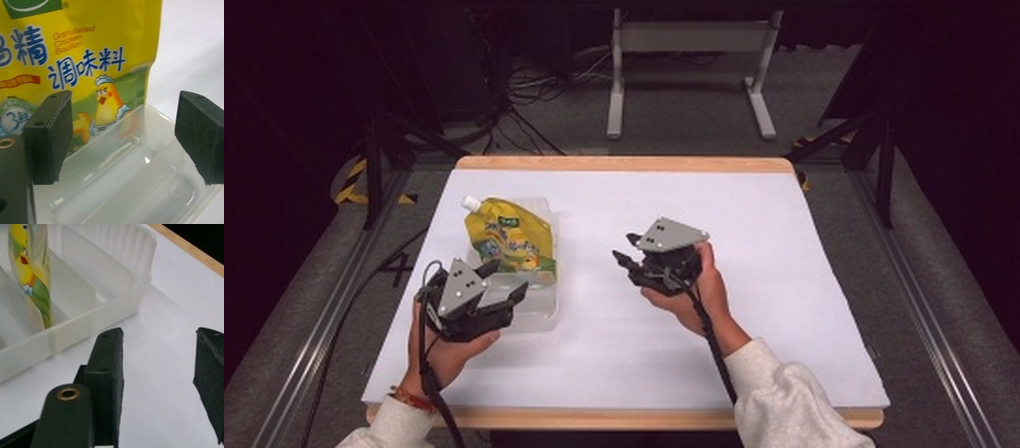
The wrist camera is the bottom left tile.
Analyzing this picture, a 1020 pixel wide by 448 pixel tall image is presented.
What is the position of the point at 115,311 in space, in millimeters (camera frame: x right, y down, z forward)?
(4, -27, 285)

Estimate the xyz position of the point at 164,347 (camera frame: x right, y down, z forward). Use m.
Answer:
(0.061, 0.013, 0.297)

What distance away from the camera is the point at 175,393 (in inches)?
10.09

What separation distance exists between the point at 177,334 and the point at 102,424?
25.3 centimetres

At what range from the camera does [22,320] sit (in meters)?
0.284

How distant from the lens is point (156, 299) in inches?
13.95

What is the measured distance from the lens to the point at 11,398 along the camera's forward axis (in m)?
0.235

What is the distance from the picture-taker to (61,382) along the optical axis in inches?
9.86

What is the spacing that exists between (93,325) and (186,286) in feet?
0.595

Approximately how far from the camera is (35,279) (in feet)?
0.700

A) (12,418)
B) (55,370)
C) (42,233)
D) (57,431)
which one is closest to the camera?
(57,431)

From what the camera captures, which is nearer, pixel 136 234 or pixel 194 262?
pixel 136 234

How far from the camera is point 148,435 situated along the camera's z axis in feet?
0.739

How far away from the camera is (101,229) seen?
0.338 meters

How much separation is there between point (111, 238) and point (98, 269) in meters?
0.046

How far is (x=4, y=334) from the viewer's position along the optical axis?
283 mm

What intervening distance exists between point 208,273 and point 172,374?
8.93 inches

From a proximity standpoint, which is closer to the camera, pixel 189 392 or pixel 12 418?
pixel 12 418

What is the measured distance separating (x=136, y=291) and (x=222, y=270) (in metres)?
0.256

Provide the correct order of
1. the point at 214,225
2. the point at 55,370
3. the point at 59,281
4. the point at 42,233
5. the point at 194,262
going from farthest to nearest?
the point at 214,225, the point at 194,262, the point at 59,281, the point at 55,370, the point at 42,233

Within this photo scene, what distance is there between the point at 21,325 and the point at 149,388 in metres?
0.150

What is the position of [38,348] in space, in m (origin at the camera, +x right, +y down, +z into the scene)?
(-0.063, 0.011, 0.237)

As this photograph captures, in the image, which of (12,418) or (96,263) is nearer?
(12,418)
